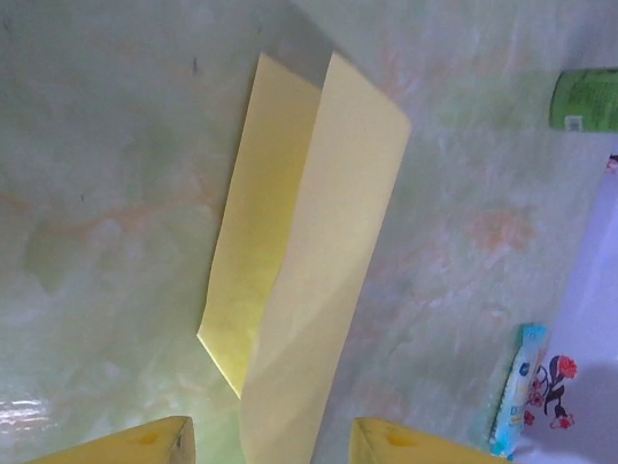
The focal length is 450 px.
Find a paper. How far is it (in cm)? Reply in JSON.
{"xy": [318, 160], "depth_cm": 19.0}
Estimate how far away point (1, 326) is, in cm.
12.1
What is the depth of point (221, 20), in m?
0.143
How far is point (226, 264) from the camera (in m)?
0.170
